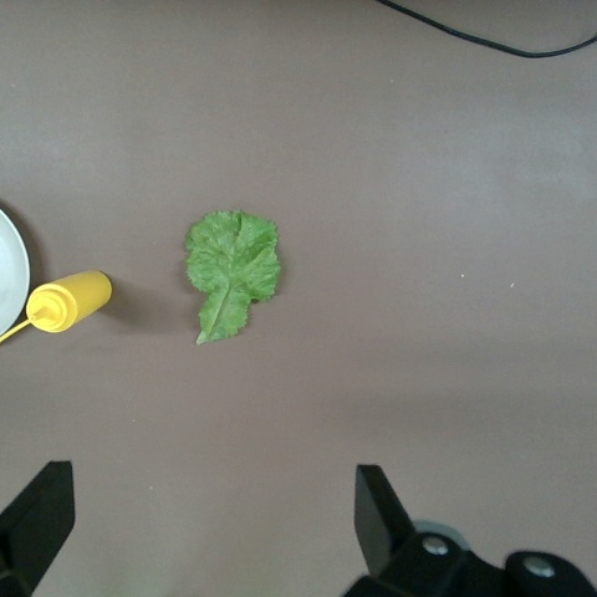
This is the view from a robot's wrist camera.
Prompt: To switch this shot from landscape to portrait, suppose you rotate it a quarter turn to the left, counterclockwise. Would the yellow squeeze bottle seen at [64, 301] then sit above or below the green lettuce leaf?
Response: below

Prompt: If a gripper meant to grasp the leftmost of the yellow squeeze bottle seen at [64, 301] or the green lettuce leaf in the image slipped onto the other one, which did it end up grasping?
Response: the green lettuce leaf

